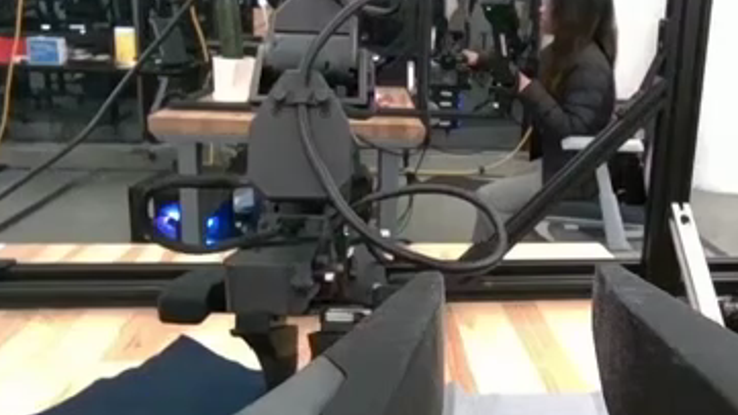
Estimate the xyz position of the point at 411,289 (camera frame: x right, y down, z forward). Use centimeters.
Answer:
(0.7, 1.2, 9.8)

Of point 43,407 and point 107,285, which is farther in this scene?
point 107,285

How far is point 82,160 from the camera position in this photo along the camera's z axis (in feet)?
13.121

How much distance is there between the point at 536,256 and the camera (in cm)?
76.5

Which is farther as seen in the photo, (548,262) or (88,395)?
(548,262)

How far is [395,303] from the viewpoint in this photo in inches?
3.64

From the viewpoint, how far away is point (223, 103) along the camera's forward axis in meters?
2.112

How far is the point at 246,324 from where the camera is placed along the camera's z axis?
0.436m

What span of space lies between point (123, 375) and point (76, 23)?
406.2 cm

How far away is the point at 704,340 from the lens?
73 mm

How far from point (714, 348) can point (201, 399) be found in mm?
480

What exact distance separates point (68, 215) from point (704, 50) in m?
3.232

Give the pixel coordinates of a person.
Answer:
(567, 66)

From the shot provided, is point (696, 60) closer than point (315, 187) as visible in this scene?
No

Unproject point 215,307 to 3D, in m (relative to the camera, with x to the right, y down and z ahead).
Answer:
(-0.101, 0.067, 0.465)

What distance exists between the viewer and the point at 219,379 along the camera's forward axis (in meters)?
0.532

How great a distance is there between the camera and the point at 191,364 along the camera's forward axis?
553mm

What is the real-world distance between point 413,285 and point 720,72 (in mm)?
4089
